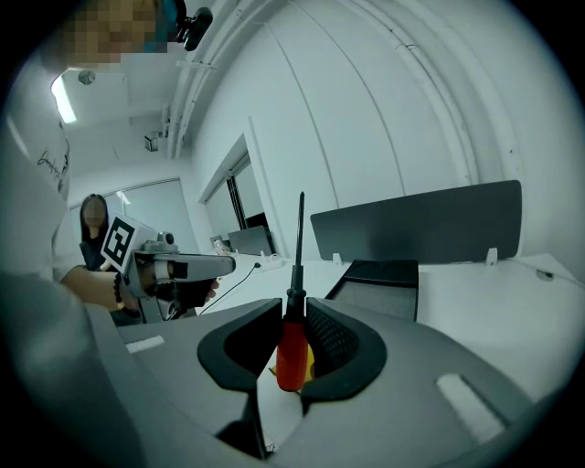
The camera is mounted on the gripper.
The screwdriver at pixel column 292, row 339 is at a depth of 10 centimetres.
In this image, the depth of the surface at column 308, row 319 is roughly 10 centimetres.
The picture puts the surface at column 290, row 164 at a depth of 78 centimetres.
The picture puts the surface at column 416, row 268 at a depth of 29 centimetres.
